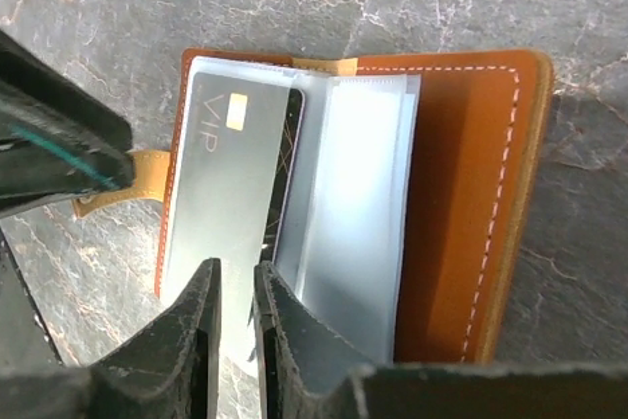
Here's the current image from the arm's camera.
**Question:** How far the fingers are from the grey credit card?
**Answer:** 4.5 centimeters

